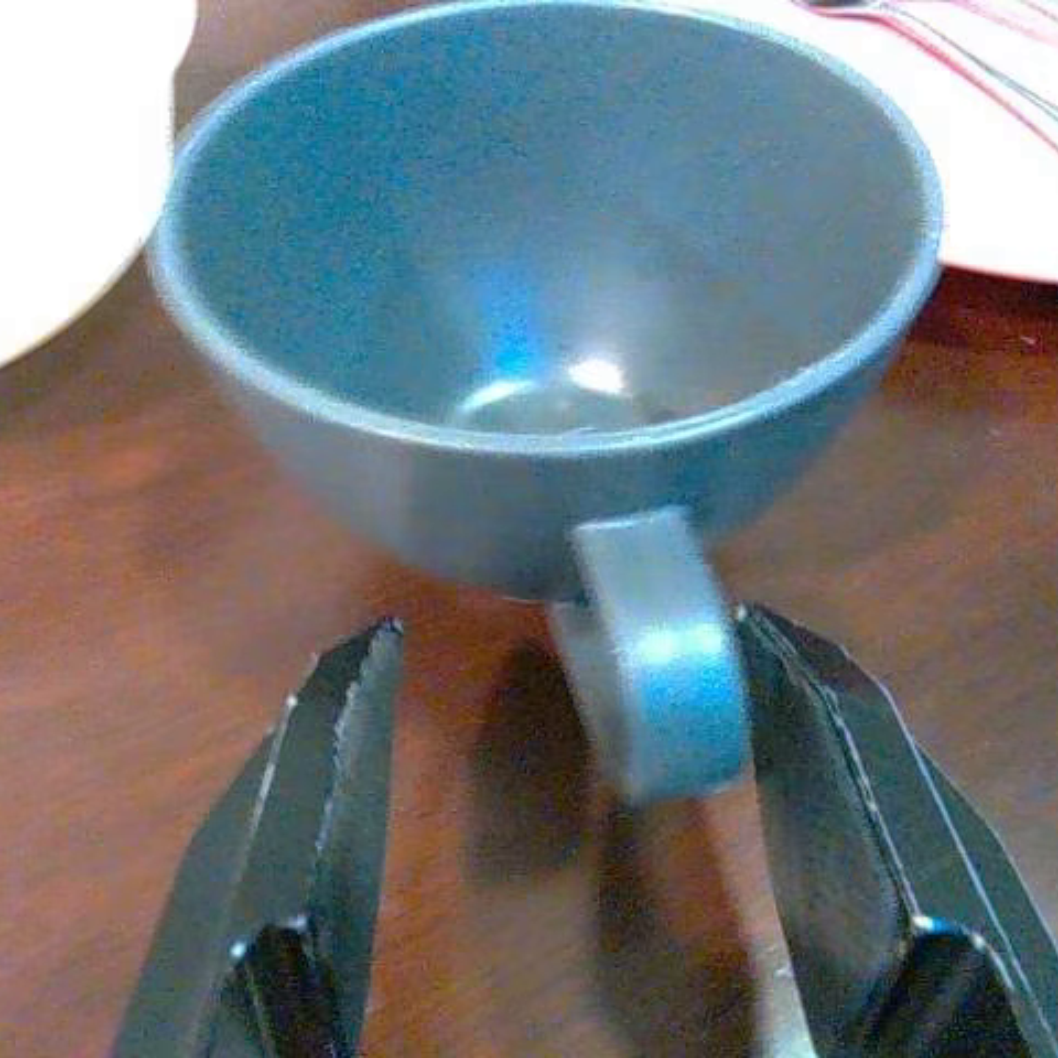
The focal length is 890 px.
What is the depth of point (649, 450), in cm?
9.1
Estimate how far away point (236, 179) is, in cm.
13.2
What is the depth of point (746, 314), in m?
0.149
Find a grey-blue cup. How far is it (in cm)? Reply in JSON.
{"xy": [549, 331], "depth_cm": 17.2}
